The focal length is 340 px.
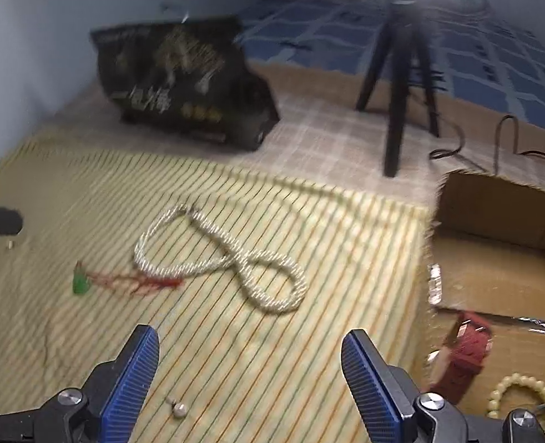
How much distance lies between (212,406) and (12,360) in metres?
0.187

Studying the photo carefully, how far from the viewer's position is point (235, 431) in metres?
0.183

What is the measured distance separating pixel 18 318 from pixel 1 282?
0.194ft

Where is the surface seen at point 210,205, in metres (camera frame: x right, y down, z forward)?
(-0.058, -0.015, 0.313)

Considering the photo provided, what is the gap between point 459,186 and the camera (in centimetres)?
23.8

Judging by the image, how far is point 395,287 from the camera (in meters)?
0.244

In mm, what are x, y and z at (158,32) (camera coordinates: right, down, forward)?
(-118, -205, 312)

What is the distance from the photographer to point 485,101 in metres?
0.469

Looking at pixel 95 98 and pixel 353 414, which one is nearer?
pixel 353 414

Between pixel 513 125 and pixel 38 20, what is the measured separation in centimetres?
76.3

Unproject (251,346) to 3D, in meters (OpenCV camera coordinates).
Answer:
(-0.014, 0.085, 0.223)

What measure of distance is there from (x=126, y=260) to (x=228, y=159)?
0.155 meters

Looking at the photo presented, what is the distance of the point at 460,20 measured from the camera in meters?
0.788

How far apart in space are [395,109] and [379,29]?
21.69 inches

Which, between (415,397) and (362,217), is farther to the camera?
(362,217)

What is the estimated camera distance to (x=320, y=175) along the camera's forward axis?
333mm

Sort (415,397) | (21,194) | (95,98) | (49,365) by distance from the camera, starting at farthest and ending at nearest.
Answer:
(95,98) > (21,194) > (49,365) > (415,397)

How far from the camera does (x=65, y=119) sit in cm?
47.7

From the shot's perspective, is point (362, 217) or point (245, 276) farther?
point (362, 217)

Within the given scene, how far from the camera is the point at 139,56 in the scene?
1.147ft

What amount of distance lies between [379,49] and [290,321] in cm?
29.8

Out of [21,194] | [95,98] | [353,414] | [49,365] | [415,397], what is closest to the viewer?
[415,397]

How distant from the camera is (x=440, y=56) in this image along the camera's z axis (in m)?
0.609
